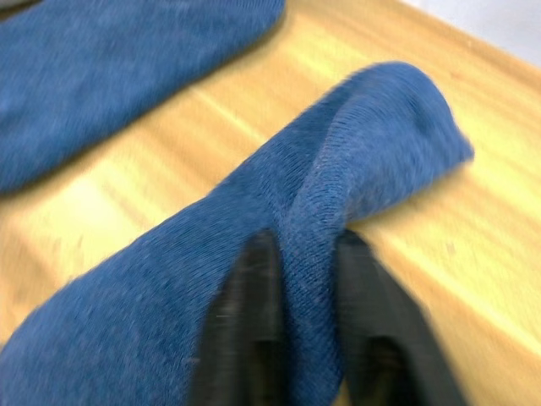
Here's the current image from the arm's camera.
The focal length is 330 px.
Work out how far the blue sock near x=339, y=170 is from the camera's viewpoint.
Roughly 95mm.
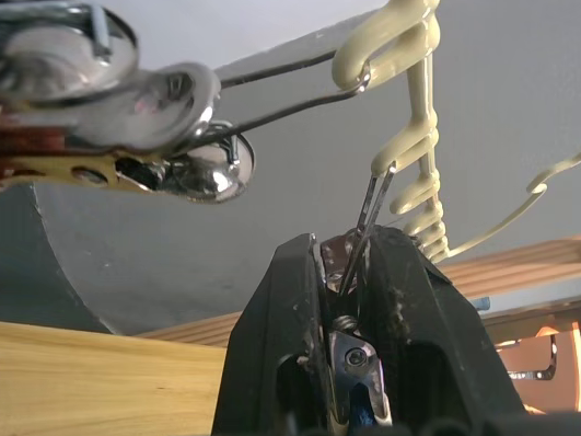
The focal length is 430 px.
Work out how far the spot at x=295, y=310 is from the camera's viewpoint.
Roughly 71mm.
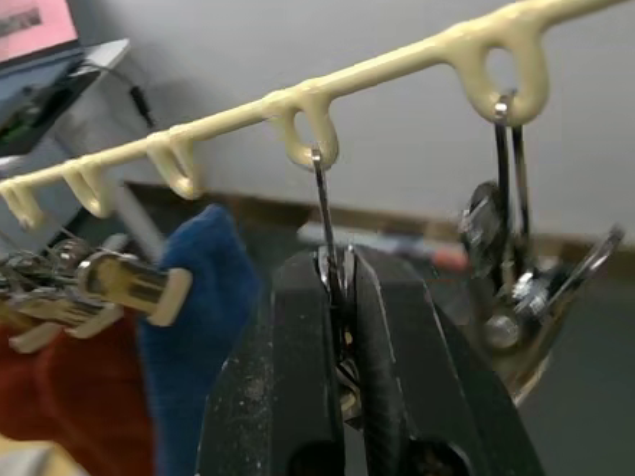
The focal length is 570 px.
Work out how far the spot at x=313, y=353 is from the camera's viewpoint.
Roughly 70mm.
